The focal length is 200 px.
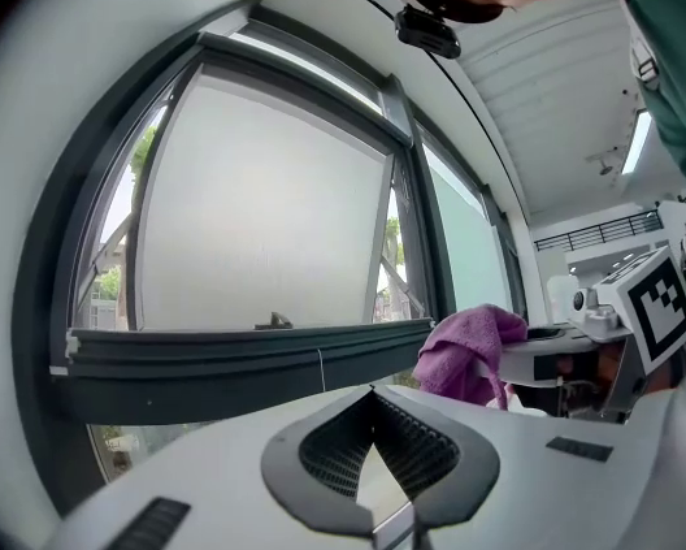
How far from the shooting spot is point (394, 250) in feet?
2.431

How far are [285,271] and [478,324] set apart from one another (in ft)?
1.762

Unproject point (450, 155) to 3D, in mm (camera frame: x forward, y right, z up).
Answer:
(1399, 879, 1046)

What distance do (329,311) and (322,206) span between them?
357 millimetres

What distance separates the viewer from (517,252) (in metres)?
2.209

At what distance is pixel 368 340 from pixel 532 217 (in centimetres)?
442.5

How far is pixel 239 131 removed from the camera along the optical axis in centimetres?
48.0

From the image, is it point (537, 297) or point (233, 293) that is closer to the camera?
point (233, 293)

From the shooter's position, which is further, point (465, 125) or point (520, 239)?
point (520, 239)

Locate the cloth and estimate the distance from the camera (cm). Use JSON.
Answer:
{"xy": [468, 351], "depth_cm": 12.2}

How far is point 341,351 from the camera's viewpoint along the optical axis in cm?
33.9

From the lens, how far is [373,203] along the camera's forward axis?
2.523 ft

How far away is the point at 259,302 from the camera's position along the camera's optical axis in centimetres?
54.2

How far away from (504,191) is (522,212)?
2.831 feet

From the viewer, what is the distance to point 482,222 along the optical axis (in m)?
1.493

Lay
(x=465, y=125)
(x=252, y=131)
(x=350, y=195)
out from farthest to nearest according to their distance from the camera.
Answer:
(x=465, y=125) → (x=350, y=195) → (x=252, y=131)

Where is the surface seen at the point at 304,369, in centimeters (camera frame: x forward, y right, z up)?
(30.5, -6.7, -15.6)

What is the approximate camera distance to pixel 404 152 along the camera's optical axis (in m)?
0.715
